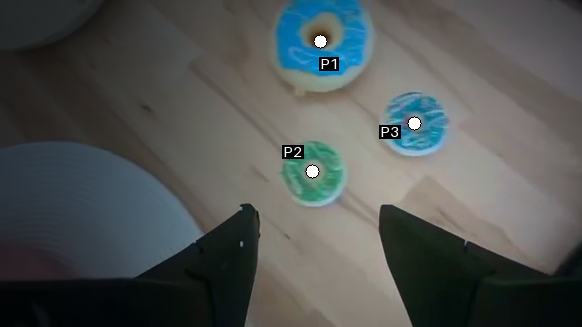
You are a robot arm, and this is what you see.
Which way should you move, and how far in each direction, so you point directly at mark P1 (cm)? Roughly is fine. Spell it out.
one centimetre to the right, then seven centimetres up
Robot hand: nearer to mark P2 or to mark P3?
mark P2
